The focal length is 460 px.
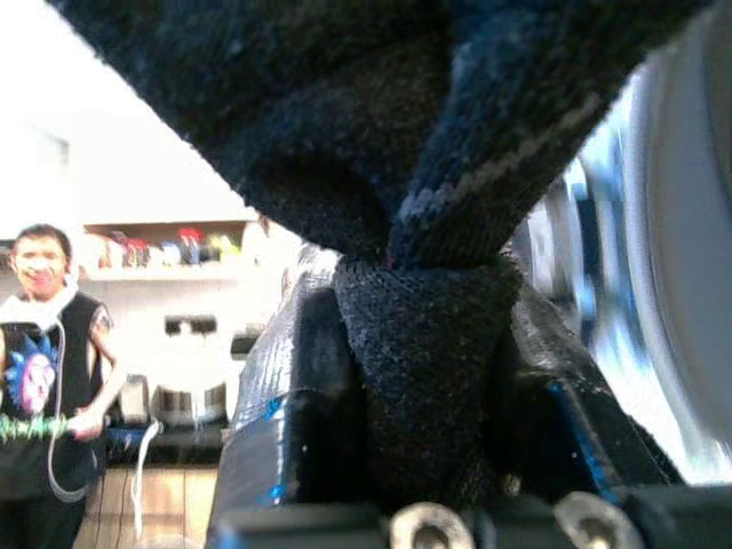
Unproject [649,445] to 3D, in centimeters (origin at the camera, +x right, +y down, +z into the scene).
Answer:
(3.6, 2.2, 5.8)

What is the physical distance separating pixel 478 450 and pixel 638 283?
0.29m

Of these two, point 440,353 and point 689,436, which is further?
point 689,436

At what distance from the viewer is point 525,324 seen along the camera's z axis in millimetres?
63

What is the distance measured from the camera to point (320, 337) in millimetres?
61

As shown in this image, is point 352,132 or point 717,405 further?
point 717,405

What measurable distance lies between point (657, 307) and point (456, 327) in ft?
0.98

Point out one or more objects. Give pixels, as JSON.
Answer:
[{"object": "person", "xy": [46, 378]}]

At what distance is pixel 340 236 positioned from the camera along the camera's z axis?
58mm

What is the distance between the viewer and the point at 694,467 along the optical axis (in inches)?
10.31

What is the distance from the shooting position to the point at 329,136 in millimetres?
53

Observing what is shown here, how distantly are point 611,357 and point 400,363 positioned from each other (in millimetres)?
306

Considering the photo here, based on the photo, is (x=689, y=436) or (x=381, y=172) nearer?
(x=381, y=172)

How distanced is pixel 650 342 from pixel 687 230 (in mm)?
75

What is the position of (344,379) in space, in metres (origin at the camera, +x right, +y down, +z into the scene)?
(-0.003, 0.013, 0.056)

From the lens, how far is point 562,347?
2.43 inches

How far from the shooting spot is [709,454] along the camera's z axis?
257 mm

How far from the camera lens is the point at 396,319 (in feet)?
0.18
